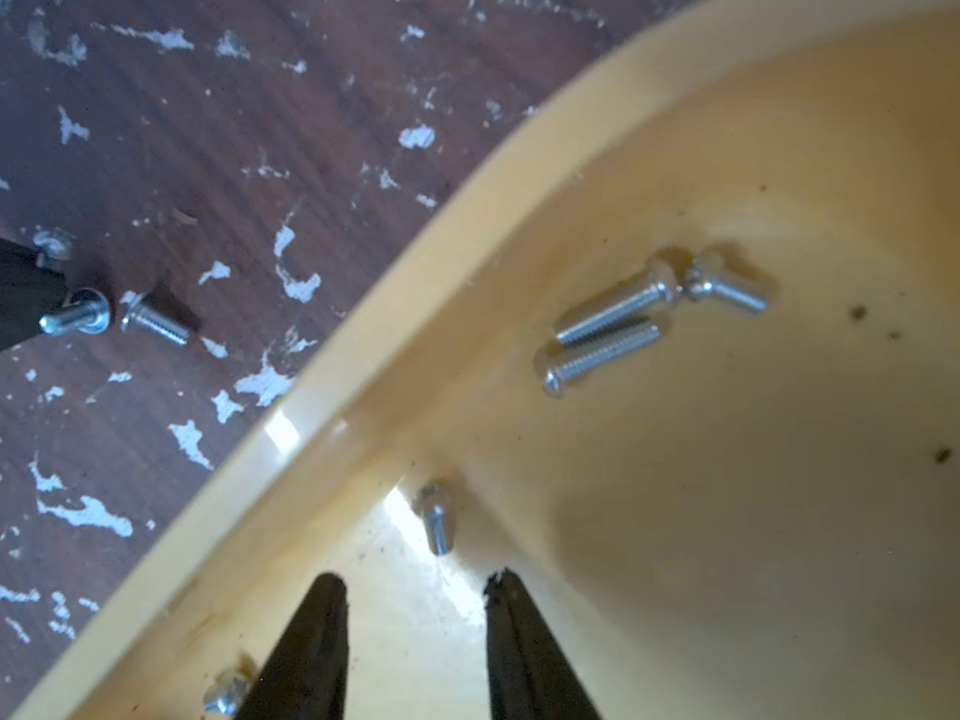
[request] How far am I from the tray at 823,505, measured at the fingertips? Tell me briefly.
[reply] 7.9 cm, roughly.
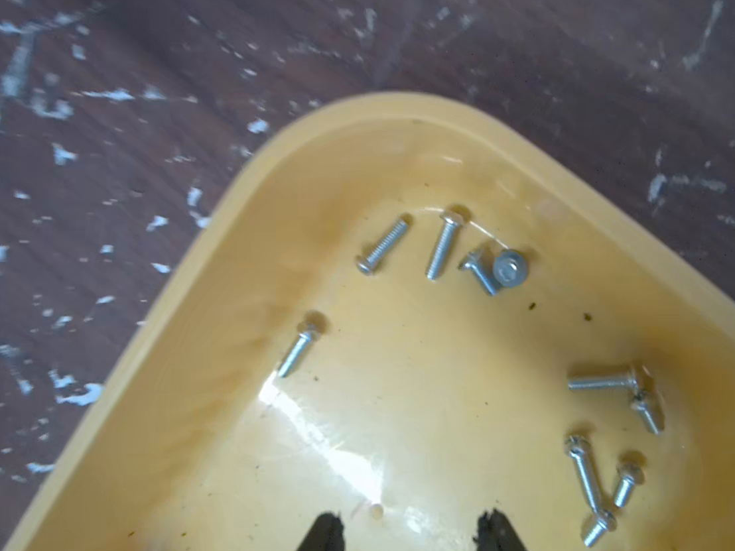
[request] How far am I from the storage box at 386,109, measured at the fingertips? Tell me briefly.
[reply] 9.0 cm, roughly.
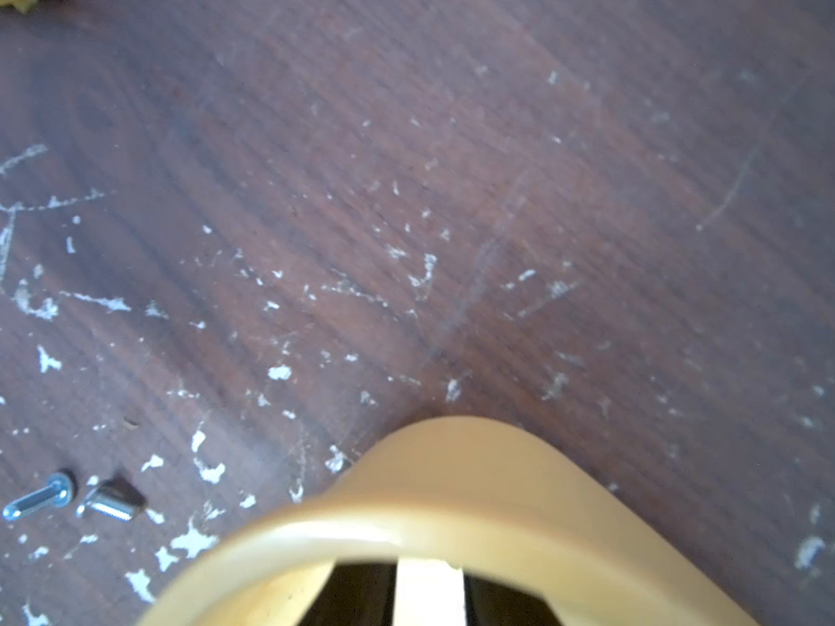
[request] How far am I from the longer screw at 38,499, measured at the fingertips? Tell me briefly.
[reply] 14.0 cm, roughly.
